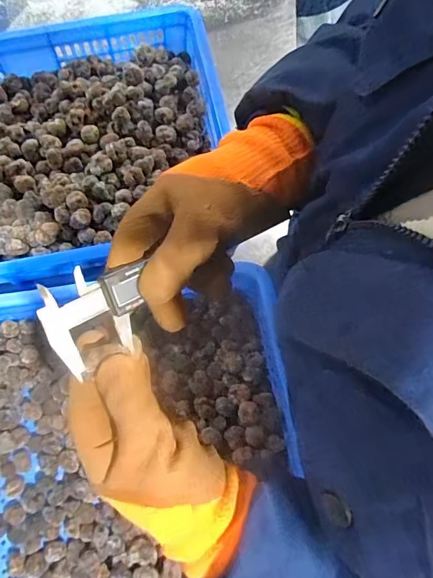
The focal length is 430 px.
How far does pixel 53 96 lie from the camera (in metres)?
0.639

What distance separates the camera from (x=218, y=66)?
2.464 feet

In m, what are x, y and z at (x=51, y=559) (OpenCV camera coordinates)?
(-0.200, 0.318, 0.513)

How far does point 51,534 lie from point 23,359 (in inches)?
8.39

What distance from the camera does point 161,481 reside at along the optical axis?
270 mm

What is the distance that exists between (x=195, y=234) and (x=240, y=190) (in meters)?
0.042

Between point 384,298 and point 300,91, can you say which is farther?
point 300,91

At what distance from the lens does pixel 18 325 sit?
56.3cm

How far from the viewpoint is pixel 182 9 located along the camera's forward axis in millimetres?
653

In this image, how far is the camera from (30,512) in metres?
0.519

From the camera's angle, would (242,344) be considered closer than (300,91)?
No

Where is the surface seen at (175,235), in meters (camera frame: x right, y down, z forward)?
(-0.029, -0.037, 0.280)

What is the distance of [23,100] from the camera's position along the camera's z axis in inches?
25.39

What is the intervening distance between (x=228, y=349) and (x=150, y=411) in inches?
12.08

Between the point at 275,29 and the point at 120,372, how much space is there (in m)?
0.756

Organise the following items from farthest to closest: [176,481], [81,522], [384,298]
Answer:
[81,522] → [176,481] → [384,298]

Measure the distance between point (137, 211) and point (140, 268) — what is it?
0.040 m

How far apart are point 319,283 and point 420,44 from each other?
0.406ft

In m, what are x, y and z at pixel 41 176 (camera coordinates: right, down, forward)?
(-0.267, -0.173, 0.611)

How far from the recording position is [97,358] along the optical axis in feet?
0.925

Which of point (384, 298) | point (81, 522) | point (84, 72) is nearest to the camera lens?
point (384, 298)

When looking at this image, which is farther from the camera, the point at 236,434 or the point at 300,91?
the point at 236,434

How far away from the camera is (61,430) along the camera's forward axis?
1.794 ft
